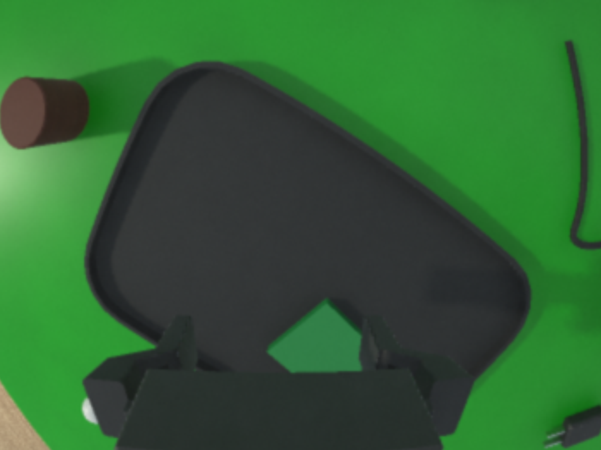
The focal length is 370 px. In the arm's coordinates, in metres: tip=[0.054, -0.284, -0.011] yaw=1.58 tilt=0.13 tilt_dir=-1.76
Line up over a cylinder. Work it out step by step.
Cylinder: pixel (43, 112)
Where the gripper would land: (293, 276)
Error right in the picture: about -0.125 m
Error up in the picture: about 0.098 m
Picture right, in the arm's axes = (cos(yaw), sin(yaw)) = (cos(1.58), sin(1.58)) = (-0.009, 1.000)
Picture up, in the arm's axes = (-sin(yaw), cos(yaw)) = (-1.000, -0.009)
Move = error right * picture right + error up * picture up = -0.125 * (-0.009, 1.000) + 0.098 * (-1.000, -0.009) = (-0.097, -0.126) m
Goal = tip + move = (0.054, -0.284) + (-0.097, -0.126) = (-0.043, -0.410) m
Distance to move = sqrt((-0.097)^2 + (-0.126)^2) = 0.159 m
Lined up before the move (within 0.02 m)? 0.159 >= 0.02, so no
